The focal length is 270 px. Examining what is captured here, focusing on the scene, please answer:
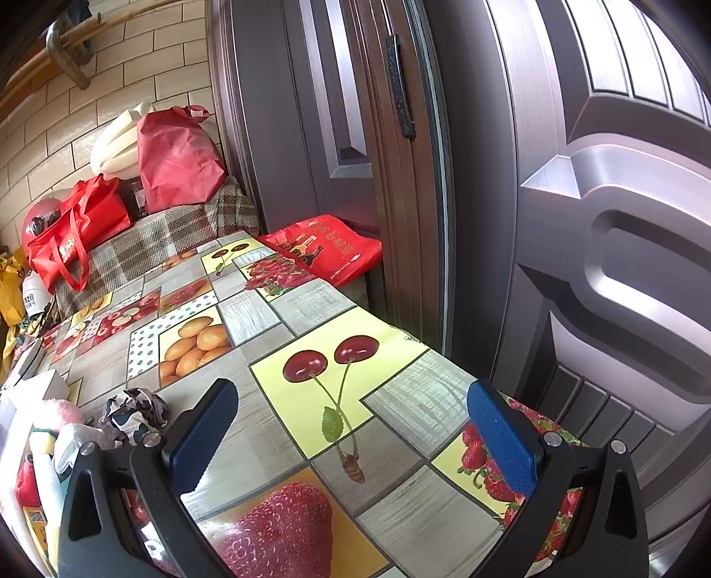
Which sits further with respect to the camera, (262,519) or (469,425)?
(469,425)

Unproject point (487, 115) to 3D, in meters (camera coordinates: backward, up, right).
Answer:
(-0.286, 0.261, 0.191)

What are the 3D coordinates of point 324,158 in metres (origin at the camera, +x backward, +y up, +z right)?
(-0.707, 0.406, -0.080)

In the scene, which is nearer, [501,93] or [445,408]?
[445,408]

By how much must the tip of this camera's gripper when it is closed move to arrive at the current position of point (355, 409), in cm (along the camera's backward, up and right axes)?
(-5.4, -4.0, 0.1)

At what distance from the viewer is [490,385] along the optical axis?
0.316 ft

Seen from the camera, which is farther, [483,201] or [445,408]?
[483,201]

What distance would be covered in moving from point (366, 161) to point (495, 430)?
613 millimetres

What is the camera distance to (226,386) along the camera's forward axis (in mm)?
99

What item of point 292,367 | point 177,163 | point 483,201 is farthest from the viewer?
point 177,163

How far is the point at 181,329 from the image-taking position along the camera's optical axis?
31.6cm

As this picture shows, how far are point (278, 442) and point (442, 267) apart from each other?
285 millimetres

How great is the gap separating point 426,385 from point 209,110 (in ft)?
3.906

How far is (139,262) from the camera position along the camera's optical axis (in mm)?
621

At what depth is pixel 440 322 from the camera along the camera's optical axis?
0.391 m

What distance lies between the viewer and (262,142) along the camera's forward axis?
2.218ft

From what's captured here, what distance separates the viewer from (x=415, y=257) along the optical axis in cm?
37.3

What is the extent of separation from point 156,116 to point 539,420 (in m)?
1.005

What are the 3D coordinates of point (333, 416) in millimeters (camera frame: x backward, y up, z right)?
(-181, -81, -13)

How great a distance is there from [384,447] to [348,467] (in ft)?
0.085

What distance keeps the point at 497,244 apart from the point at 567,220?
12.6 centimetres

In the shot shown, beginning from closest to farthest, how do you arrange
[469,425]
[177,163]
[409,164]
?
[469,425] → [409,164] → [177,163]

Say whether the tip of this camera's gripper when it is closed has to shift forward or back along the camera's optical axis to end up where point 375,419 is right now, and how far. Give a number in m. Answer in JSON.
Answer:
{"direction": "forward", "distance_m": 0.044}

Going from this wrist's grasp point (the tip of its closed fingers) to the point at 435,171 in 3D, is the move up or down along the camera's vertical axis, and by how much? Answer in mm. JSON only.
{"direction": "up", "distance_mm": 187}

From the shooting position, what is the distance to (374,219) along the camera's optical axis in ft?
2.097

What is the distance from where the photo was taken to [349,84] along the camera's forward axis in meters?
0.484

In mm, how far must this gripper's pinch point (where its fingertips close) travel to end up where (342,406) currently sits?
71
